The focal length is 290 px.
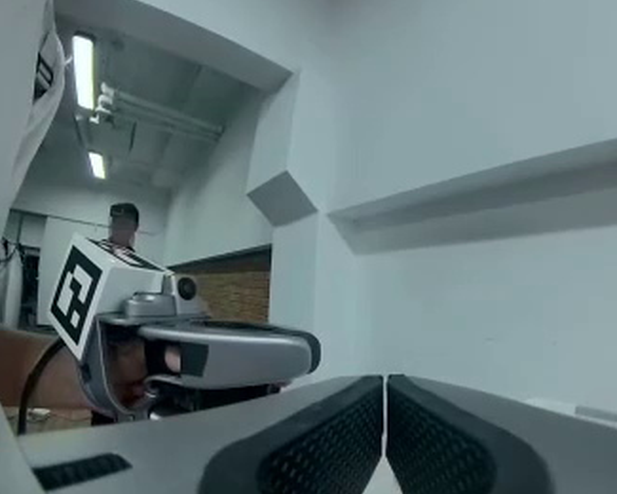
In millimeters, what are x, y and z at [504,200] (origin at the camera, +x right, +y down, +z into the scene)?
(554, -136, 692)

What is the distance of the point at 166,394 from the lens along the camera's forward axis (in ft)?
0.589

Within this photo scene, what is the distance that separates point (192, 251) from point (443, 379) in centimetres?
293.0

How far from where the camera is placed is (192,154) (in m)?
4.206

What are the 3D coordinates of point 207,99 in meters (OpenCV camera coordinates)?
(-1.164, -1.575, 3.038)

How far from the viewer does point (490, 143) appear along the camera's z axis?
0.615m

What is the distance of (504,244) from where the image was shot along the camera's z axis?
2.231 feet

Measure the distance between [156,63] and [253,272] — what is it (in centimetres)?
231.3

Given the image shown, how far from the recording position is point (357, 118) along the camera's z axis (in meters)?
1.088

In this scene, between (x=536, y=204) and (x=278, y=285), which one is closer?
(x=536, y=204)

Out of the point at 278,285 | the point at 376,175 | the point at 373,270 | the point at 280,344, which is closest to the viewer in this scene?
the point at 280,344

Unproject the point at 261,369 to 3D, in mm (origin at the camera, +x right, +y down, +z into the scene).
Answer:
(-28, 66, 156)

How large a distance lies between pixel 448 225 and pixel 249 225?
4.612 ft

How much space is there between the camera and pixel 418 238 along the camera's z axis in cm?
93.8

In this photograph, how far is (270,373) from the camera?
0.515ft

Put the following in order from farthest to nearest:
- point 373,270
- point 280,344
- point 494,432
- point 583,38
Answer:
point 373,270
point 583,38
point 280,344
point 494,432

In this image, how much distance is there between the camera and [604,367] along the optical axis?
412 mm

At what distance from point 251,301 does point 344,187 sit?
1292 mm

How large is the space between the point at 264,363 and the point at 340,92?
1.323 meters

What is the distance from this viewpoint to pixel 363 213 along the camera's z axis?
3.603 feet

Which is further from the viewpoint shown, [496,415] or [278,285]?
[278,285]

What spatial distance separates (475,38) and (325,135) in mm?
706

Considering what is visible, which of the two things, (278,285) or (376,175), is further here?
(278,285)
